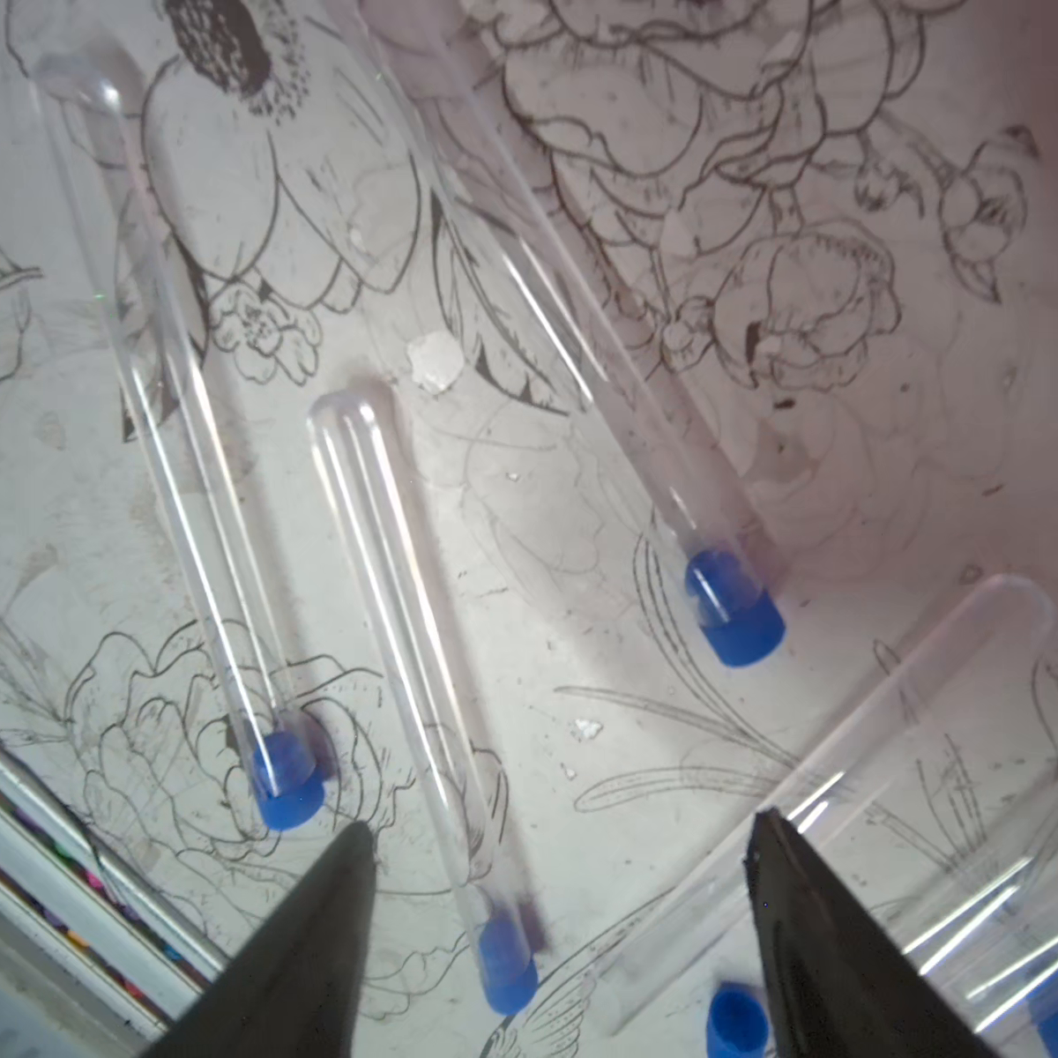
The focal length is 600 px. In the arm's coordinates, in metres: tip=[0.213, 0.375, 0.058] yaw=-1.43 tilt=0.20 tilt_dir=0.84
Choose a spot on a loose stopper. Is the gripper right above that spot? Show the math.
Loose stopper: at (736, 1017)
Spot straight below the gripper: (595, 679)
Offset right in the image ≈ 0.041 m
Offset up in the image ≈ -0.094 m
Image right, in the arm's axes = (cos(yaw), sin(yaw)) = (cos(-1.43), sin(-1.43)) = (0.140, -0.990)
Image up, in the arm's axes = (-sin(yaw), cos(yaw)) = (0.990, 0.140)
Move = offset right * image right + offset up * image up = 0.041 * (0.140, -0.990) + (-0.094) * (0.990, 0.140) = (-0.087, -0.054) m
New position = tip + move = (0.213, 0.375) + (-0.087, -0.054) = (0.126, 0.321) m
Length of the move = sqrt((-0.087)^2 + (-0.054)^2) = 0.102 m
Lined up (within 0.02 m)? 0.102 >= 0.02, so no
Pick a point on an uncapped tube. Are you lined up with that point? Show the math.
Uncapped tube: at (831, 796)
Spot straight below the gripper: (595, 679)
Offset right in the image ≈ 0.057 m
Offset up in the image ≈ -0.024 m
Image right, in the arm's axes = (cos(yaw), sin(yaw)) = (cos(-1.43), sin(-1.43)) = (0.140, -0.990)
Image up, in the arm's axes = (-sin(yaw), cos(yaw)) = (0.990, 0.140)
Move = offset right * image right + offset up * image up = 0.057 * (0.140, -0.990) + (-0.024) * (0.990, 0.140) = (-0.016, -0.060) m
New position = tip + move = (0.213, 0.375) + (-0.016, -0.060) = (0.197, 0.315) m
Length of the move = sqrt((-0.016)^2 + (-0.060)^2) = 0.062 m
Lined up (within 0.02 m)? 0.062 >= 0.02, so no
